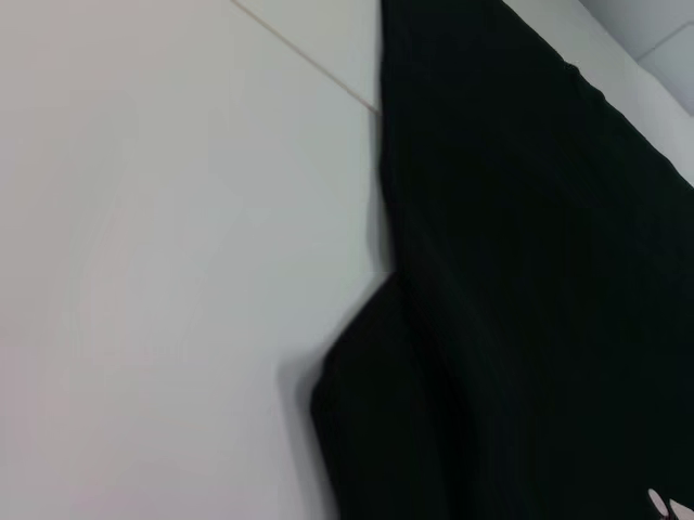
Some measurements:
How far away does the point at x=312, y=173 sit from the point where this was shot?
Approx. 27.7 cm.
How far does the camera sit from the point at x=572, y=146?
Approx. 52.3 cm.
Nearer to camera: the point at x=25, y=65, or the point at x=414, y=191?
The point at x=25, y=65.
